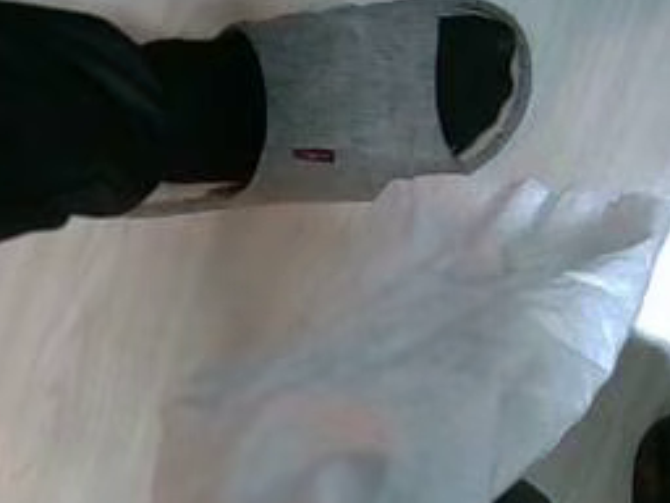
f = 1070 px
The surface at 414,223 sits 124 mm from the camera.
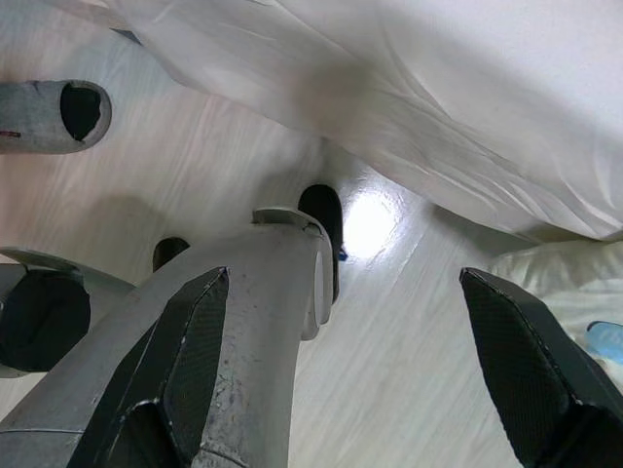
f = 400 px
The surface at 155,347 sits 77 mm from the camera.
